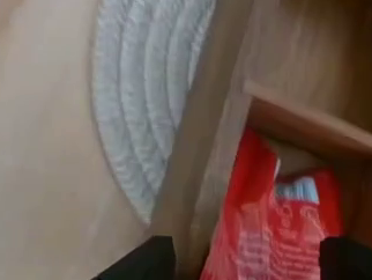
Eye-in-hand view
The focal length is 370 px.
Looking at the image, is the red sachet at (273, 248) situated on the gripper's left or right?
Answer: right
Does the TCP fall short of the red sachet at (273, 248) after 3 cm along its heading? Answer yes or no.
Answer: no
